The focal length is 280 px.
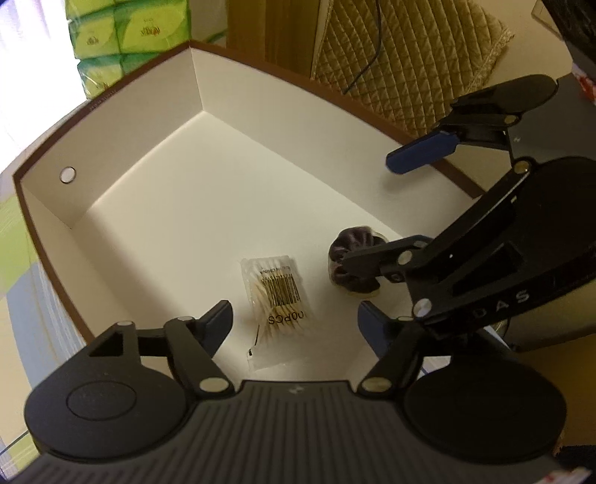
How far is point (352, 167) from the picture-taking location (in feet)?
0.835

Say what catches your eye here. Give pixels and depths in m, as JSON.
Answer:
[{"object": "swab packet", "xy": [278, 289], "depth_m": 0.222}]

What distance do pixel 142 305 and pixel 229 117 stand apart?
0.241 metres

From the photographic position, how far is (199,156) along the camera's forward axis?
31.0 centimetres

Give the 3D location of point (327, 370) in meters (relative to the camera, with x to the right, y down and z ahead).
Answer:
(0.027, 0.114, 0.224)

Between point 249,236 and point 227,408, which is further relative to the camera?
point 249,236

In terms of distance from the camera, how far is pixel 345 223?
0.935 ft

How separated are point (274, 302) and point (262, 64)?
215 millimetres

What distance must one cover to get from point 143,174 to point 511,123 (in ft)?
1.150

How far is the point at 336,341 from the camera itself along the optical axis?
0.771 feet

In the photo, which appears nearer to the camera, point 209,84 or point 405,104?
point 209,84

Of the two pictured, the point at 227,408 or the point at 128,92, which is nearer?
the point at 227,408

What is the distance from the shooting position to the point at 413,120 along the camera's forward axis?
1.890ft

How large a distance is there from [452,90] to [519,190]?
21.15 inches

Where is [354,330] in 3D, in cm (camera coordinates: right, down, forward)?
(5.2, 8.2, 24.0)

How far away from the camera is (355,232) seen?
0.777 ft

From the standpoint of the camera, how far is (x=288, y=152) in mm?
301

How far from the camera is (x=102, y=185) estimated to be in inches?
10.63
